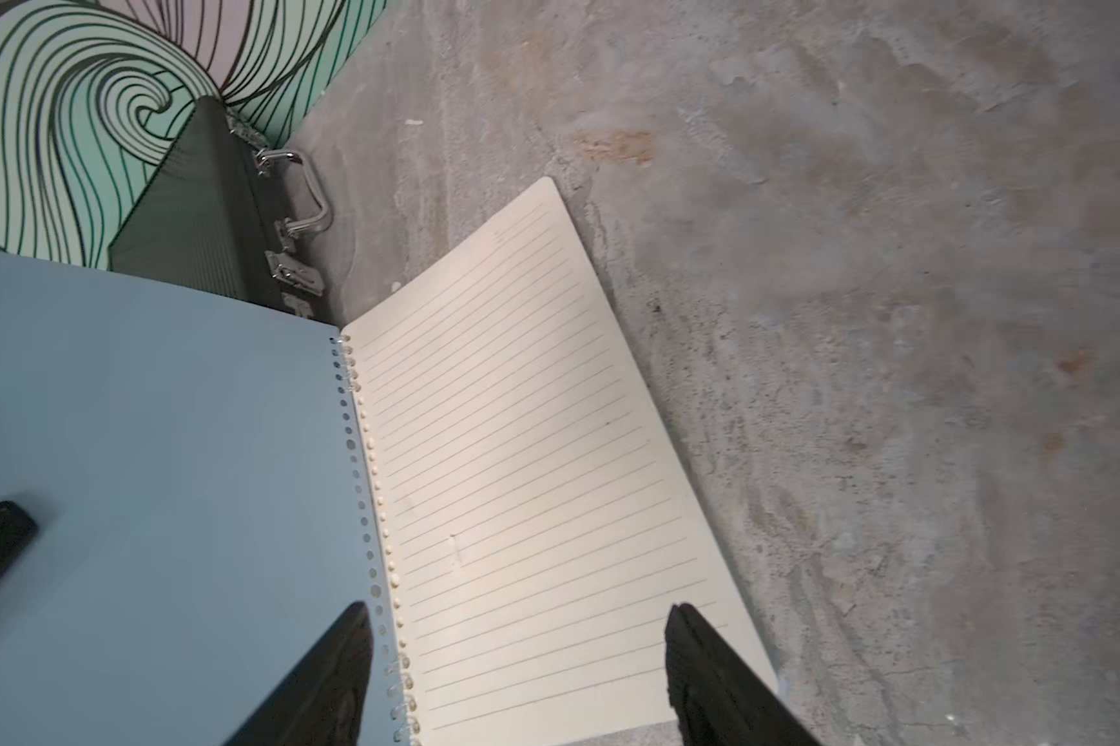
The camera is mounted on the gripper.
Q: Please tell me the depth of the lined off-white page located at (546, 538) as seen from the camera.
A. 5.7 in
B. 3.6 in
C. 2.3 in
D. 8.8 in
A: D
